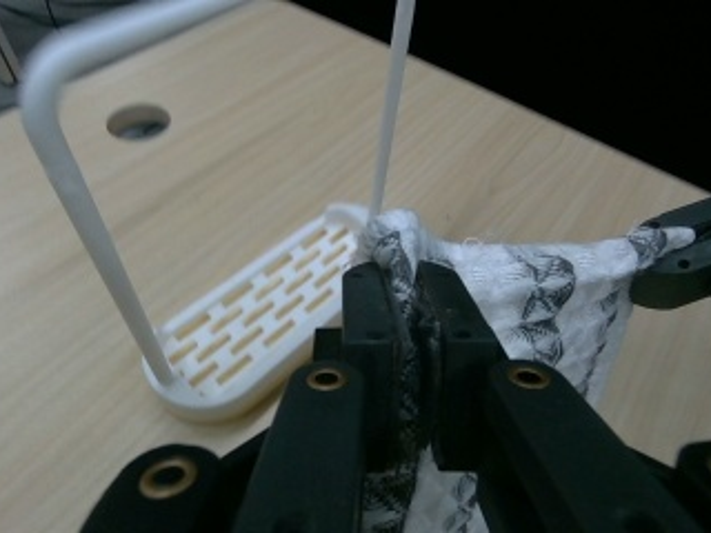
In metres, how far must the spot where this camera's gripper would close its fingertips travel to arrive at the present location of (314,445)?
0.060

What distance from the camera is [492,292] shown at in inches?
5.21

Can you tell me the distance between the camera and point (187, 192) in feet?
1.142

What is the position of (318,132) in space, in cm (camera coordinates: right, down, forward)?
(-3.1, -11.2, 40.4)

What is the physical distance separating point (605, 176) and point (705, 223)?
0.286m

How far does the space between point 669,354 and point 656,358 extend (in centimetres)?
1.1

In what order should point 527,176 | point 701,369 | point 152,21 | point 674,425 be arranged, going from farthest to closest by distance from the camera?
1. point 527,176
2. point 701,369
3. point 674,425
4. point 152,21

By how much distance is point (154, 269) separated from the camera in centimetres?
30.4

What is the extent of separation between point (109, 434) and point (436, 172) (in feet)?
0.944

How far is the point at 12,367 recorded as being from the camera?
25.6cm

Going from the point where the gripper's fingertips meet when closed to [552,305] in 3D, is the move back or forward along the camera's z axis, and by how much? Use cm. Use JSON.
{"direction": "forward", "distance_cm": 2.3}

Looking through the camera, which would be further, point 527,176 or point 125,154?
point 527,176

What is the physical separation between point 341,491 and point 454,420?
3.3 cm

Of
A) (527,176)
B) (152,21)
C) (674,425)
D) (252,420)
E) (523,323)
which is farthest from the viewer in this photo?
(527,176)

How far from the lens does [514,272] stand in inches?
5.31

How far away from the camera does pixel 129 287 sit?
168mm

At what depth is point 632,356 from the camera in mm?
299

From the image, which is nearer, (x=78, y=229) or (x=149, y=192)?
(x=78, y=229)

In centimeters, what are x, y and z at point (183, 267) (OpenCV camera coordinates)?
(-10.9, 0.1, 30.7)

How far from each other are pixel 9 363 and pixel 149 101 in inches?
9.69

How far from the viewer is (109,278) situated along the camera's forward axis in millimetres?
158

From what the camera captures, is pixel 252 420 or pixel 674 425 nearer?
pixel 252 420

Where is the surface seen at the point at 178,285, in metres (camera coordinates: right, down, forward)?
(-0.109, 0.012, 0.298)

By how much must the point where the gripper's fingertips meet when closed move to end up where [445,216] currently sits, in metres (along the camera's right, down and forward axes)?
(0.057, -0.045, 0.244)

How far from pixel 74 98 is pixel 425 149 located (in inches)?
11.72

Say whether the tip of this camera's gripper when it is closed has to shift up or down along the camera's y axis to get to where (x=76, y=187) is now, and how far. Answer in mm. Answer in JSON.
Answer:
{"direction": "up", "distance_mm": 28}

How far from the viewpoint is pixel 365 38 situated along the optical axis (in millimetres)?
506
